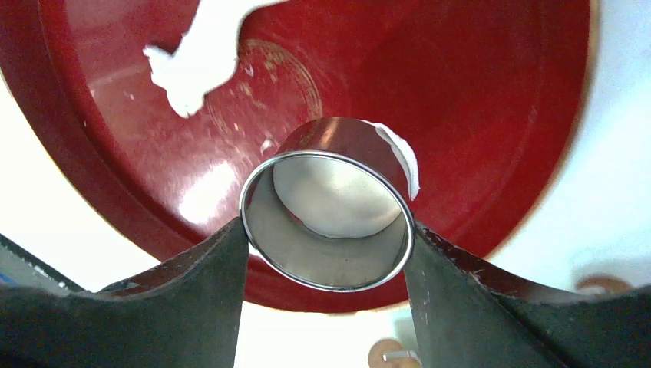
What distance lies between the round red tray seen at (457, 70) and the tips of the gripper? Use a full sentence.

From the end effector fingertips to the round red tray it is 95 millimeters.

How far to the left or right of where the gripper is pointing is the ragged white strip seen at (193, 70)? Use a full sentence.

The side offset from the fingertips to the ragged white strip seen at (193, 70) works out to 72 millimeters to the left.

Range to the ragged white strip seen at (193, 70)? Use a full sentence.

Seen from the camera, the ragged white strip seen at (193, 70) lies at a depth of 176 millimeters.

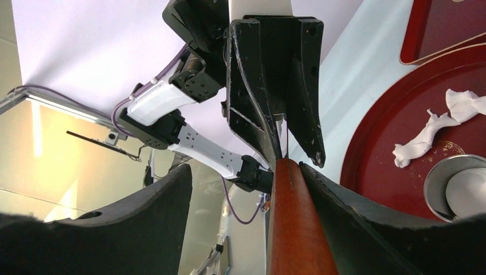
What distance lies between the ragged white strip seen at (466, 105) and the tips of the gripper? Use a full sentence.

From the end effector fingertips to the ragged white strip seen at (466, 105) it is 302 millimeters.

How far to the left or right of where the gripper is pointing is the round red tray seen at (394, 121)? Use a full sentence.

The side offset from the fingertips to the round red tray works out to 242 millimeters to the right.

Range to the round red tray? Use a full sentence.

Seen from the camera, the round red tray lies at a depth of 397 millimeters.

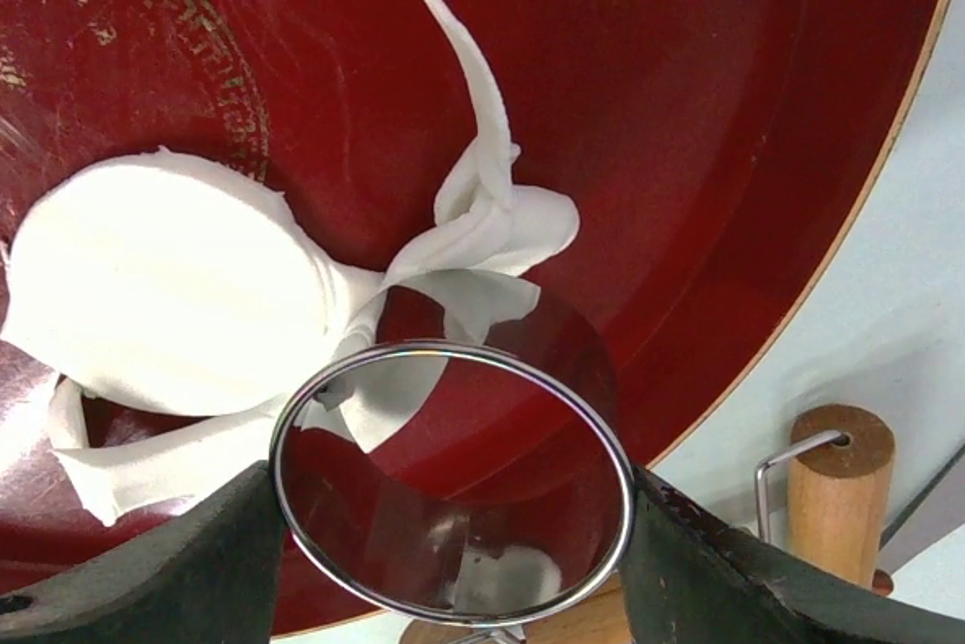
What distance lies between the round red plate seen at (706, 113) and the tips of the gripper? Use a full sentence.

From the end effector fingertips to the round red plate it is 93 millimeters.

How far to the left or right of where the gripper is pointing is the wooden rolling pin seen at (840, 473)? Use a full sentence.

The side offset from the fingertips to the wooden rolling pin seen at (840, 473) works out to 116 millimeters to the right.

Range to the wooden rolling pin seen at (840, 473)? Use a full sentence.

Seen from the camera, the wooden rolling pin seen at (840, 473) lies at a depth of 209 millimeters.

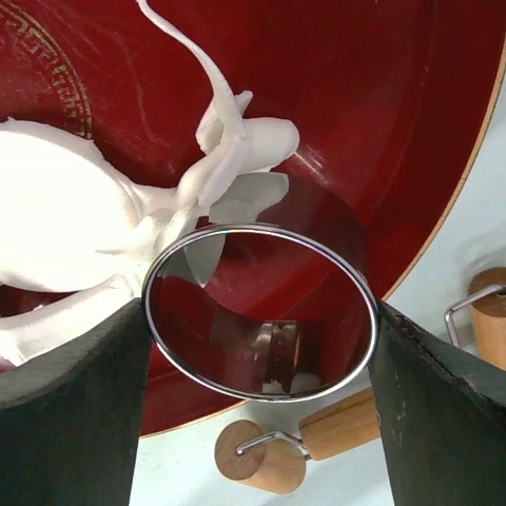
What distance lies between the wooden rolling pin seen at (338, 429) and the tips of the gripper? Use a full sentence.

From the end effector fingertips to the wooden rolling pin seen at (338, 429) it is 123 millimeters.

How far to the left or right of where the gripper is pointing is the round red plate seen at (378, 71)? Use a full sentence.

The side offset from the fingertips to the round red plate works out to 37 millimeters to the right.

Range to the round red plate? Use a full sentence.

Seen from the camera, the round red plate lies at a depth of 143 millimeters.

